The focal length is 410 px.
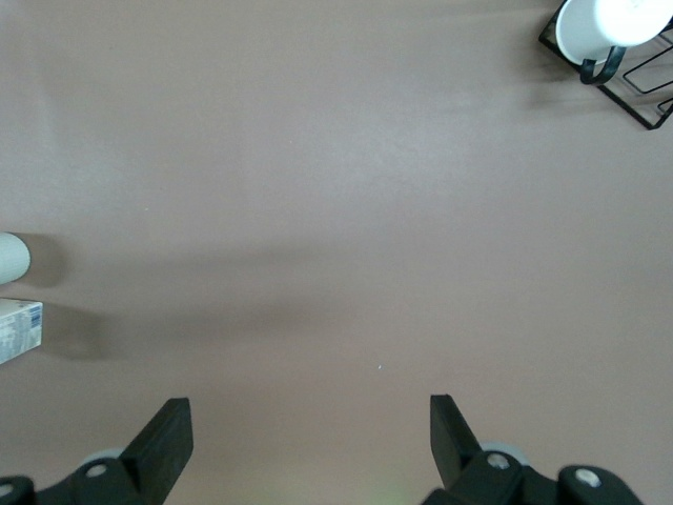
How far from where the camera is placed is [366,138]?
1.974 ft

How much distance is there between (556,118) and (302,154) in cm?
38.1

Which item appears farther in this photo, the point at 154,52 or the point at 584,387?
the point at 584,387

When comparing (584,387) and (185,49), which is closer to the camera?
(185,49)

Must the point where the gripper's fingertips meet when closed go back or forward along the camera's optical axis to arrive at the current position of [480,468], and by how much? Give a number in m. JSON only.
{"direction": "back", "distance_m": 0.062}

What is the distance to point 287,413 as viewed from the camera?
66.8 centimetres

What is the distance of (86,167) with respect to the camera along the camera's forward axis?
604 mm

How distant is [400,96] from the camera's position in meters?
0.593

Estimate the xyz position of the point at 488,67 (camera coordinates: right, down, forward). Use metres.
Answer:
(0.217, -0.271, 0.587)

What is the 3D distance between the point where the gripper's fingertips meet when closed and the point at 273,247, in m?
0.475

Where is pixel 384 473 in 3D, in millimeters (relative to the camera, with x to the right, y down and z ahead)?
(77, 373, 686)

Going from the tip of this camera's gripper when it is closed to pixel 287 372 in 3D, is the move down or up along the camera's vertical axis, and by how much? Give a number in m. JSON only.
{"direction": "down", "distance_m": 0.132}

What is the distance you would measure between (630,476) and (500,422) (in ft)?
0.825

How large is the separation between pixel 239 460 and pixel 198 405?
0.386ft

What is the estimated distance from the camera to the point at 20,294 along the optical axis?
2.075ft

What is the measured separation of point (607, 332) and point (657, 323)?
0.082 metres

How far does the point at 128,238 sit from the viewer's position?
2.038ft

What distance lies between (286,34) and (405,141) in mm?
229

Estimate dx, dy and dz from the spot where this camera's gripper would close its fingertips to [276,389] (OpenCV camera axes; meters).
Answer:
(-0.092, 0.161, 0.497)

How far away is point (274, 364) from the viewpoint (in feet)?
2.147

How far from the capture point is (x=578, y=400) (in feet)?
2.194

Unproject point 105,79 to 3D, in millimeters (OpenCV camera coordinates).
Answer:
(-339, -254, 585)

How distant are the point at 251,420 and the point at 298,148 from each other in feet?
1.453

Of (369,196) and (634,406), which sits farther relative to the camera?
(634,406)

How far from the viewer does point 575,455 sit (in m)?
0.684
